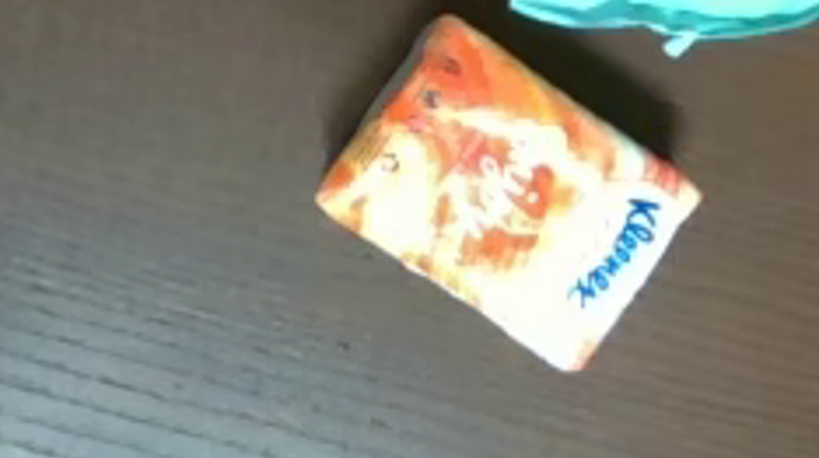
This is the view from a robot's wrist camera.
The orange pack at pixel <491, 183>: how long?

0.07 m

How about the orange pack at pixel <491, 183>, does it exceed 0.07 m across? True or false?

false

In this picture, how far from the camera is the orange pack at pixel <491, 183>?

0.26 m

